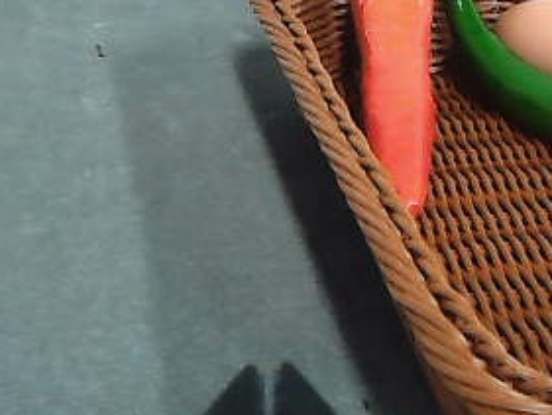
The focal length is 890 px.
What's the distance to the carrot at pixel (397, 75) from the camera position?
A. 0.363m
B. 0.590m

A. 0.363m

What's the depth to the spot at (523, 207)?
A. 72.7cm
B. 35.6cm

B. 35.6cm

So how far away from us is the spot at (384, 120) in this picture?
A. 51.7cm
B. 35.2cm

B. 35.2cm

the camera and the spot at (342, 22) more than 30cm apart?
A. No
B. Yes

B. Yes

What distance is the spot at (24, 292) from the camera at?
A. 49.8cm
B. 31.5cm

B. 31.5cm

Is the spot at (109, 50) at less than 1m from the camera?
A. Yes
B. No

A. Yes

